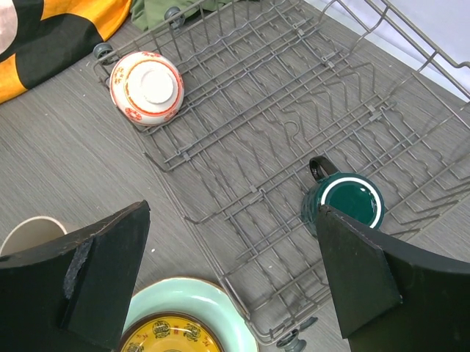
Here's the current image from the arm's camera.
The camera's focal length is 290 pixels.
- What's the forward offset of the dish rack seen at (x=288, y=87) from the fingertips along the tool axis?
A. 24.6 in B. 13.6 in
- B. 13.6 in
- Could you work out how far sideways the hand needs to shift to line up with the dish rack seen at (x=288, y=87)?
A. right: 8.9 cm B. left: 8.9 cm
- A. right: 8.9 cm
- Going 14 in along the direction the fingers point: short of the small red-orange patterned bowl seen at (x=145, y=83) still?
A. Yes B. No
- B. No
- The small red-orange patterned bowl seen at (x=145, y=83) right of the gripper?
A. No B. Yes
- A. No
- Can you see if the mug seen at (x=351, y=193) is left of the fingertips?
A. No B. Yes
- A. No
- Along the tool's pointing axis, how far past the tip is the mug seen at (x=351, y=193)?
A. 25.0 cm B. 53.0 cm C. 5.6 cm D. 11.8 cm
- D. 11.8 cm
